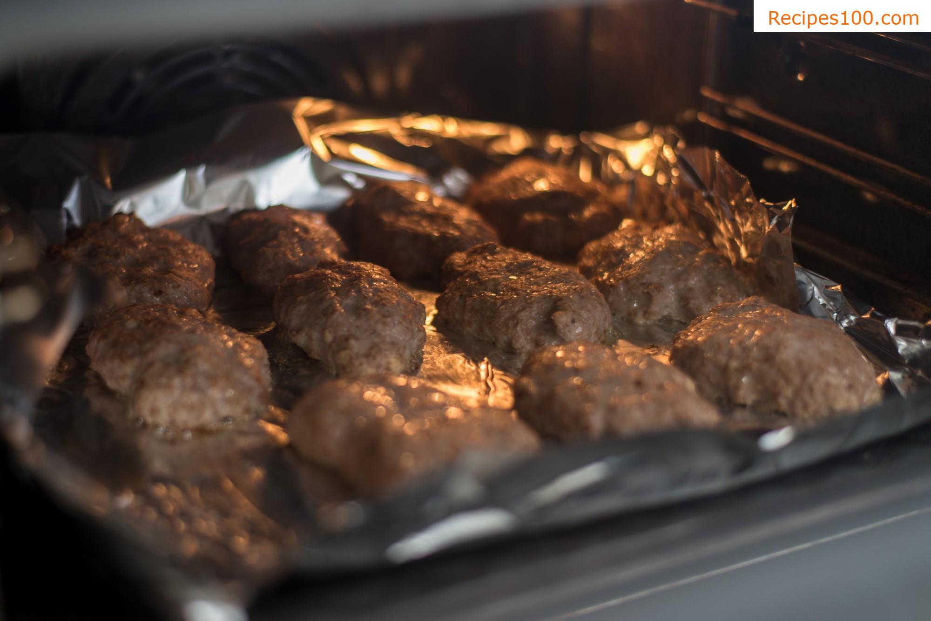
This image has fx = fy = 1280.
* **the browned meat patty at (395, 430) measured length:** 90 millimetres.
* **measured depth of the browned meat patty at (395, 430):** 458 millimetres.
